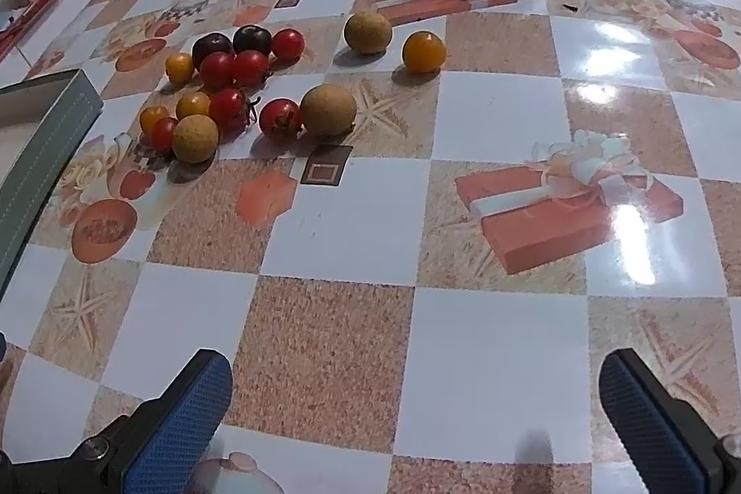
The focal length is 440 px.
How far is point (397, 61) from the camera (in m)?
0.236
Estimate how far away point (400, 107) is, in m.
0.217
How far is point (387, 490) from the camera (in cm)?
12.4
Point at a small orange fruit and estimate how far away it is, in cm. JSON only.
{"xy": [422, 53], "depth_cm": 21.6}
